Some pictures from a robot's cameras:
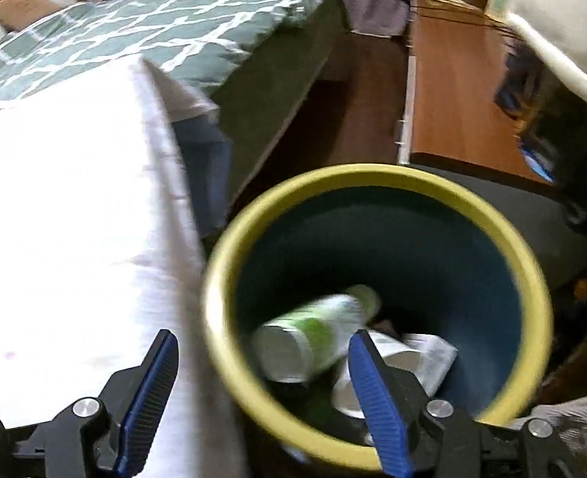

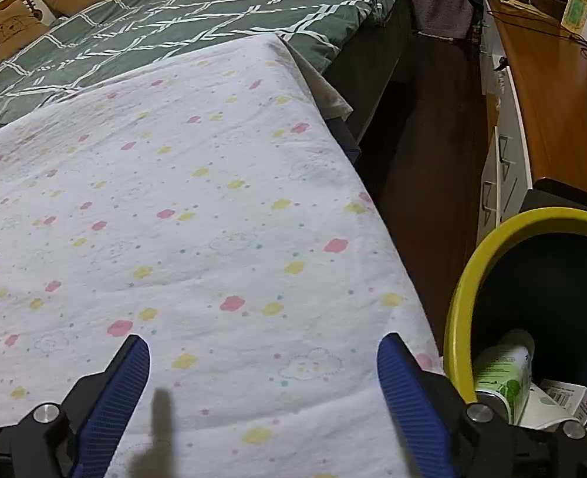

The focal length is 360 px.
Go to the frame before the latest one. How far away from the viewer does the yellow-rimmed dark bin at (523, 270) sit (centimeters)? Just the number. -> 22.5
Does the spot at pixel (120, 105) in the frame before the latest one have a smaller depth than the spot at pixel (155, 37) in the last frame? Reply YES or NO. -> YES
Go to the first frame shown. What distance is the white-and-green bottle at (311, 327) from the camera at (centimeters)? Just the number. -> 27.3
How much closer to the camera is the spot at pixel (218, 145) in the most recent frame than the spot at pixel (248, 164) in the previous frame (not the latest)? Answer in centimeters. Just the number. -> 80.2
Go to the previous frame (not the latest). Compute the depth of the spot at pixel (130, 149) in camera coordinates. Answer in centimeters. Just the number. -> 25.0
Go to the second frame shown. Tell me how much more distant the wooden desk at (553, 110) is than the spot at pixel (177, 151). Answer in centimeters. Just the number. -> 32.5
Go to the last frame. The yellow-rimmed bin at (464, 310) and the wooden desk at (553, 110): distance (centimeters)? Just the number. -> 63.0
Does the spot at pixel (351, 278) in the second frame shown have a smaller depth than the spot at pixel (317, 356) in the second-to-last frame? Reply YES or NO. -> YES
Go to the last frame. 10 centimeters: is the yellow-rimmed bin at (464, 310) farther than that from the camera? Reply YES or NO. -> YES
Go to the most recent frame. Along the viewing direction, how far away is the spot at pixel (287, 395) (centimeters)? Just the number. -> 11.7
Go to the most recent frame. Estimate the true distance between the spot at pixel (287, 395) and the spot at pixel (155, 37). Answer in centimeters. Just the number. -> 133.2
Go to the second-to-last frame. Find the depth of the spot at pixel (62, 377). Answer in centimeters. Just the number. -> 13.7
